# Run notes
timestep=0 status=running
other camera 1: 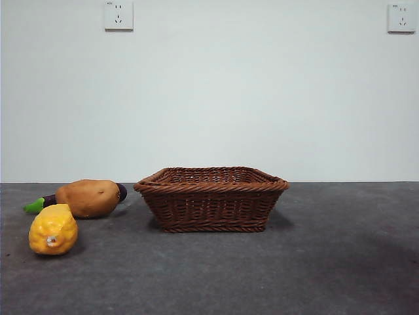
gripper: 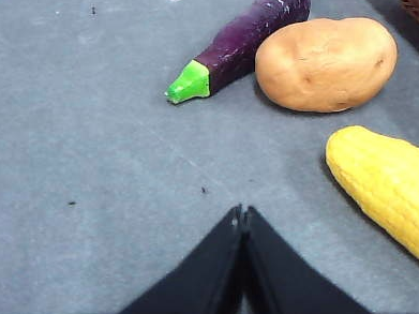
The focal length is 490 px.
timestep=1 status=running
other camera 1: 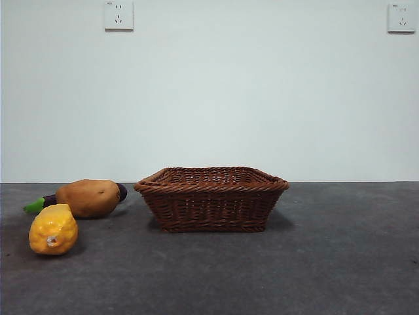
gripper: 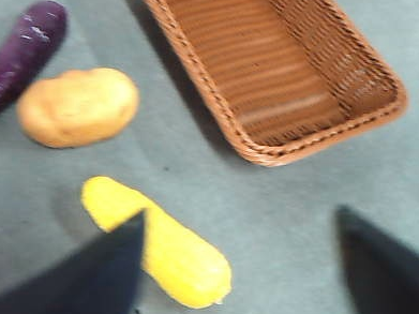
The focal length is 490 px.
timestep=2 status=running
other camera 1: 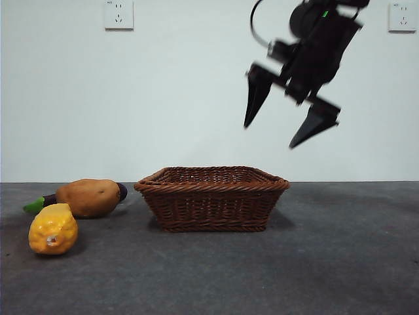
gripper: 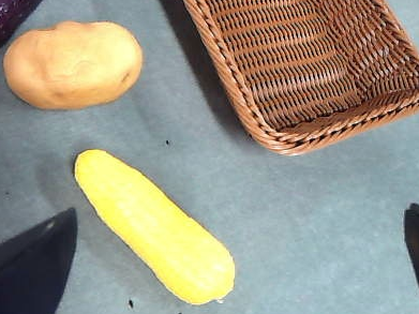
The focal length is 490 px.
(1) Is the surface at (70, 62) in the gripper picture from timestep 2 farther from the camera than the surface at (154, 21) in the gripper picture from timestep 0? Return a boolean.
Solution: false
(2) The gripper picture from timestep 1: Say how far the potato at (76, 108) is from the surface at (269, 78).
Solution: 21.2 centimeters
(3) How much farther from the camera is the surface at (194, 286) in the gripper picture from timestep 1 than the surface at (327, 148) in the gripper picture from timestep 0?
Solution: 7.5 centimeters
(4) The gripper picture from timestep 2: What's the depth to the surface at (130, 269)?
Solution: 34.6 centimeters
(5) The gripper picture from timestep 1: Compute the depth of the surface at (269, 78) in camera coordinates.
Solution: 51.0 centimeters
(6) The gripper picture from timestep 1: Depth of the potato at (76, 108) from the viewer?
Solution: 38.8 centimeters
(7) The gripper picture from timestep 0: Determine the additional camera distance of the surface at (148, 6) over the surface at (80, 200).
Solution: 18.4 centimeters
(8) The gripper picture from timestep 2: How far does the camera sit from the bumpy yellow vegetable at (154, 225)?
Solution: 32.2 centimeters
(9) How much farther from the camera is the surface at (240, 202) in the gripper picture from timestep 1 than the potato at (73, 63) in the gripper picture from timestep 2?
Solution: 10.1 centimeters
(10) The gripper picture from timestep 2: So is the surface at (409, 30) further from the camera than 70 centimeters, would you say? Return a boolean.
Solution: false
